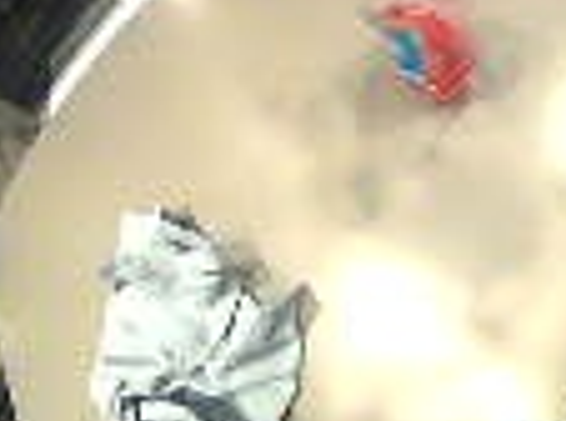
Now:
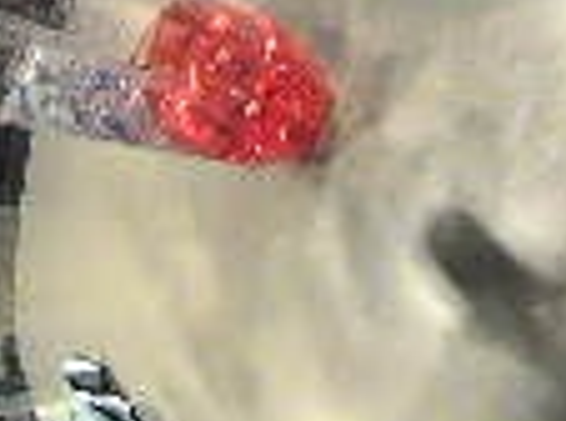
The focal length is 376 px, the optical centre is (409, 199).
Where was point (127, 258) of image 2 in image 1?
[261, 138]
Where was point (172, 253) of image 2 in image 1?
[322, 138]
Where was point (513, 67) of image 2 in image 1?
[547, 96]
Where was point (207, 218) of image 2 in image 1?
[364, 123]
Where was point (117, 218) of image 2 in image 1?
[256, 112]
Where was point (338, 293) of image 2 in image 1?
[450, 165]
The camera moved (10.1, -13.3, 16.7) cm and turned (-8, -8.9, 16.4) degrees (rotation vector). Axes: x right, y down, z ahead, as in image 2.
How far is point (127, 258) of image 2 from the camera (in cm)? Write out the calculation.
Same point in image 1: (261, 138)
Lens distortion: too large to triangulate
Depth by eye ≈ 25.7 cm
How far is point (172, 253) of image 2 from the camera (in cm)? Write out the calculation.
Same point in image 1: (322, 138)
Lens distortion: too large to triangulate
Depth by eye ≈ 22.1 cm
